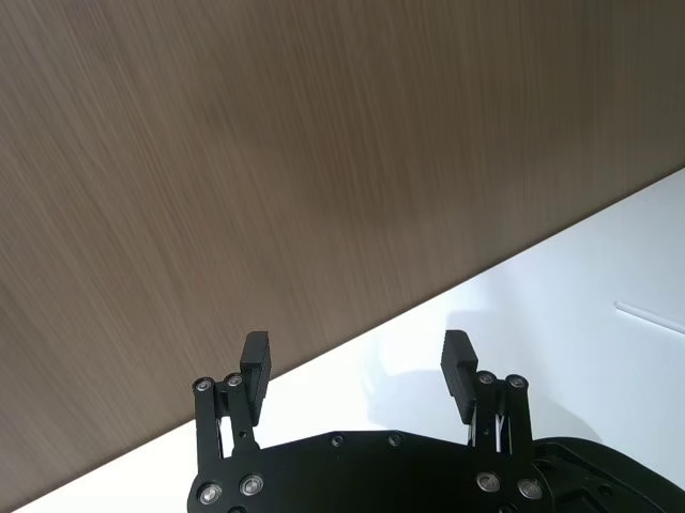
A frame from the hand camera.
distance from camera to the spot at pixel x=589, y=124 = 0.498 m
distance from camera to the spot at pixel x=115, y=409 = 0.364 m
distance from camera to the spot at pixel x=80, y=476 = 0.369 m
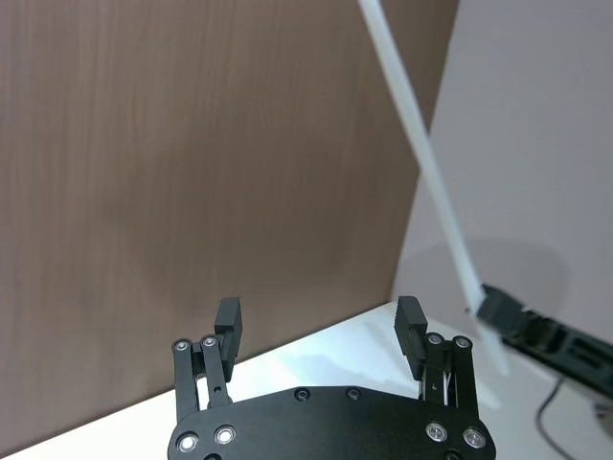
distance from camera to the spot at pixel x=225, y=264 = 0.514 m
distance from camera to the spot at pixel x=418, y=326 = 0.167 m
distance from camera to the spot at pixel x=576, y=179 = 0.692 m
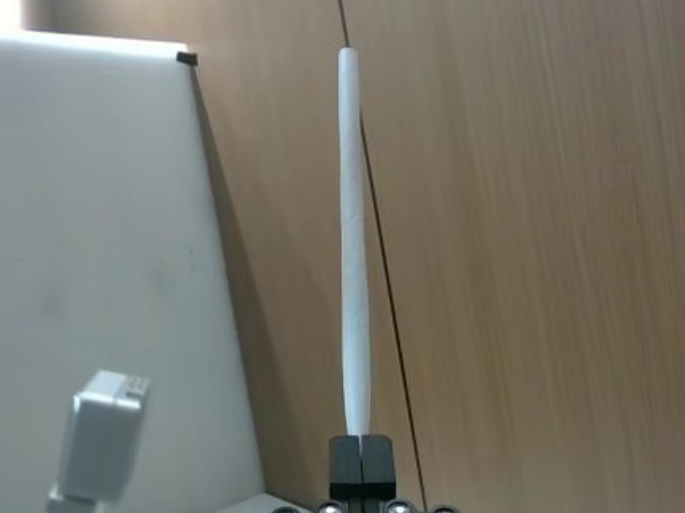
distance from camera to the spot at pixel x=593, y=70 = 0.458 m
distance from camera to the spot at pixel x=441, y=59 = 0.569 m
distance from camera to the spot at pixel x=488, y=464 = 0.583 m
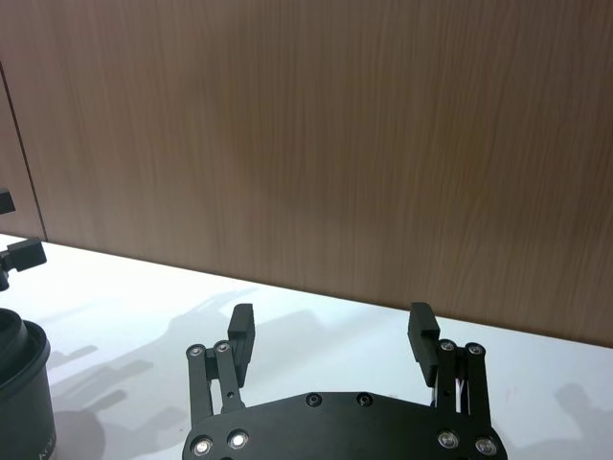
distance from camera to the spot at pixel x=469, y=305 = 0.421 m
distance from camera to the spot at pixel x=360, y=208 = 0.422 m
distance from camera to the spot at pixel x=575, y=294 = 0.379 m
